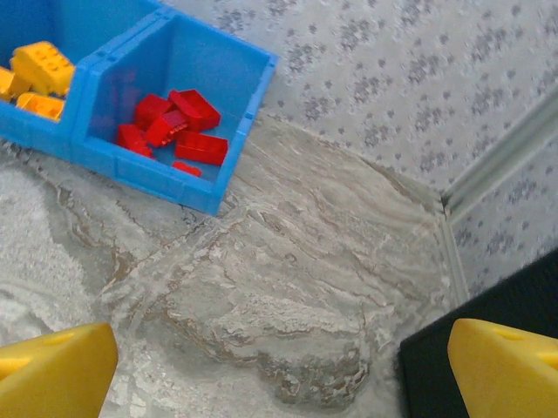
<question>Roughly how much farther back than the surface at x=449, y=378 is the surface at x=66, y=136? Roughly is fine.</question>
<answer>2 in</answer>
<question>Estimate depth: the surface at x=225, y=333. Roughly is fine.</question>
<answer>12 in</answer>
<question>Identify whichever of the red legos @ x=174, y=127 and the surface at x=289, y=191 lies farther from the camera.</question>
<answer>the surface at x=289, y=191</answer>
<question>In this image, which is closer: the surface at x=228, y=304 or the surface at x=375, y=145?</question>
<answer>the surface at x=228, y=304</answer>
